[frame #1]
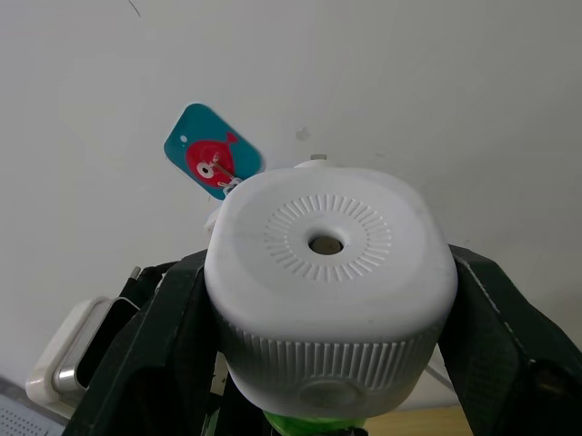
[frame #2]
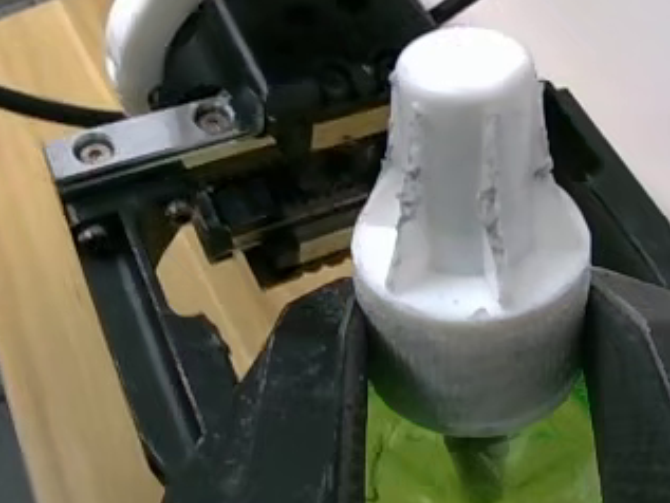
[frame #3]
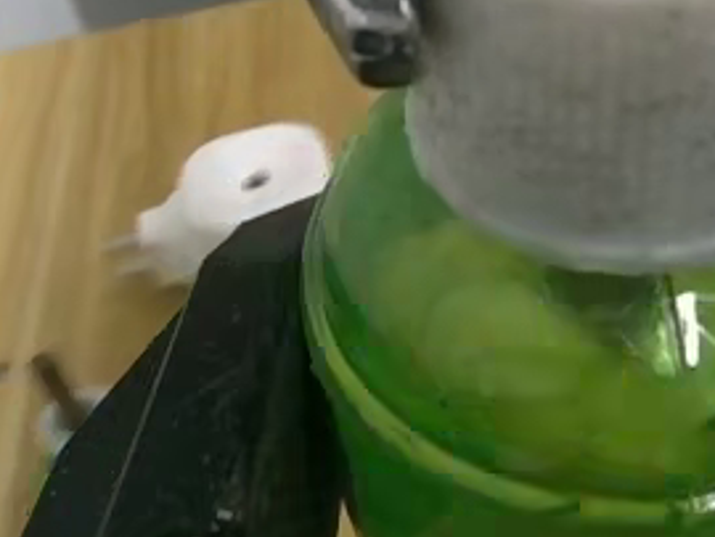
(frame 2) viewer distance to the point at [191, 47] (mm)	147
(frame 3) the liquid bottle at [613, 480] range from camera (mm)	60
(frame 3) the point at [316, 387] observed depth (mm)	73
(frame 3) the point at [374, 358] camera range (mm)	66
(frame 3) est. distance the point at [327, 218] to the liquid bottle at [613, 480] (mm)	25
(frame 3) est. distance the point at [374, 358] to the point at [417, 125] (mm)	15
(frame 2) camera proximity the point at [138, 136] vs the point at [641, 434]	point at [641, 434]
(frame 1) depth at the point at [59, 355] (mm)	136
